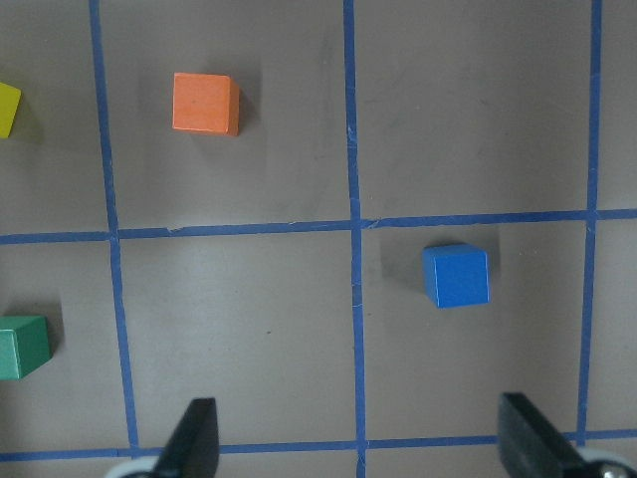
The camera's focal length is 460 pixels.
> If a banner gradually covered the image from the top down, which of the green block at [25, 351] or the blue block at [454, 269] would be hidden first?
The blue block.
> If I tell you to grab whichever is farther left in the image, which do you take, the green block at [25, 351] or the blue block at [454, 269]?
The green block.
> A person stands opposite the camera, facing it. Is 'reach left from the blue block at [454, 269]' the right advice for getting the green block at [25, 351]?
No.
